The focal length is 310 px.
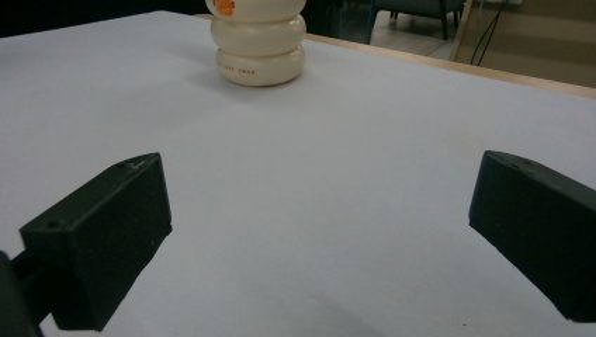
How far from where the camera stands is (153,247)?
3.23 inches

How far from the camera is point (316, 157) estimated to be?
23.2 centimetres

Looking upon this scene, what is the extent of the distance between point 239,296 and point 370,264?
67mm

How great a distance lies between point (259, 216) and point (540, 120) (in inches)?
10.64

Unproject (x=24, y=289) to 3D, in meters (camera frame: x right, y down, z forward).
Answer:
(-0.047, 0.021, 0.052)

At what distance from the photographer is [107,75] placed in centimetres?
36.6

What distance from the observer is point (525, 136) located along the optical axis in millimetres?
253

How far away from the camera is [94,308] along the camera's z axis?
0.06 meters

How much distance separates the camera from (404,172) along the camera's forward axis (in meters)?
0.22

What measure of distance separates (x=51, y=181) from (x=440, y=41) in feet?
11.37

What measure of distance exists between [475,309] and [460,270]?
0.02 meters

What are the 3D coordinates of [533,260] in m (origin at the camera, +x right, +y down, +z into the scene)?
(0.057, 0.022, 0.073)

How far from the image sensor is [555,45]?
1171 millimetres

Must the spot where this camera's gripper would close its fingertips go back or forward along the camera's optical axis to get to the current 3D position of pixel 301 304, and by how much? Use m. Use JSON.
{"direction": "forward", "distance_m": 0.029}

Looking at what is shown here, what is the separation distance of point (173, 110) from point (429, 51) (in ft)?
9.79

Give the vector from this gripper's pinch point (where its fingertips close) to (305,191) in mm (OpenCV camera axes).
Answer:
(-3, 9, 90)

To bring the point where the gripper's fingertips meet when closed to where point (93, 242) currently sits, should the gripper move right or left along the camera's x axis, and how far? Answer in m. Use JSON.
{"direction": "left", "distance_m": 0.049}

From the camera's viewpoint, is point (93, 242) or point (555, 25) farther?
point (555, 25)

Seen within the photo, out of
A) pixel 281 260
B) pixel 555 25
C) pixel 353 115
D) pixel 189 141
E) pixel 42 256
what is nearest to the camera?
pixel 42 256

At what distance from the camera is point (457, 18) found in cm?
336.3

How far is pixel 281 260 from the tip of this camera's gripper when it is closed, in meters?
0.07

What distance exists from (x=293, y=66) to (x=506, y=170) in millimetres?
282

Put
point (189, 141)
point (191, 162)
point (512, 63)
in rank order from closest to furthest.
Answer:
1. point (191, 162)
2. point (189, 141)
3. point (512, 63)

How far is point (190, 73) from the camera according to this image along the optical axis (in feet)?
1.21

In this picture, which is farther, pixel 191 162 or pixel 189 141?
pixel 189 141

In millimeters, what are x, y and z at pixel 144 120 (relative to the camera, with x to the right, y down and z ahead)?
(-141, -44, 280)

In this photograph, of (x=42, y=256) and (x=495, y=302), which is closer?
(x=42, y=256)
